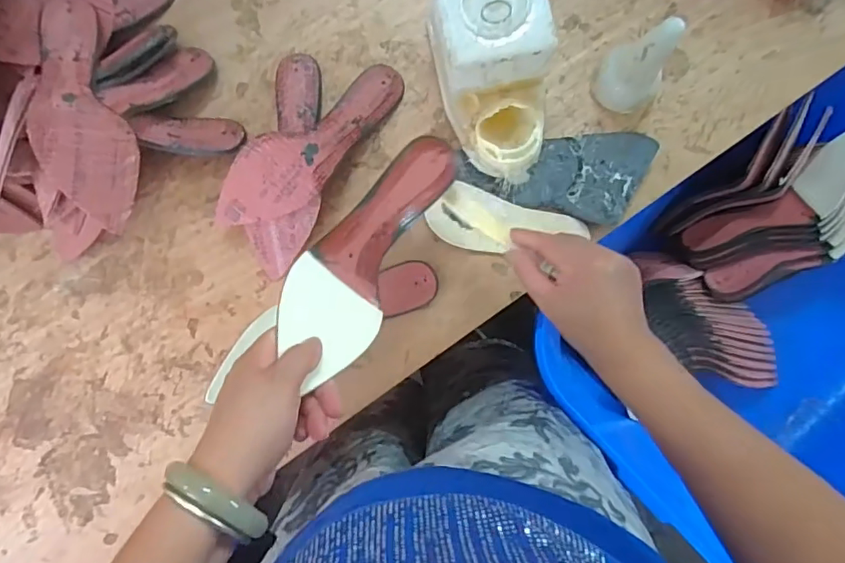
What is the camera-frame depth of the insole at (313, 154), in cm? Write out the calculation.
Edges: (216, 207), (402, 95)
Actual size across the line of sight ≈ 23.9 cm
Apparent size = √((402 − 216)² + (207 − 95)²) = 217 px
Focal length ≈ 530 px
Distance from the camera = focal length × actual size ÷ apparent size = 530 × 23.9 ÷ 217 = 58.4 cm
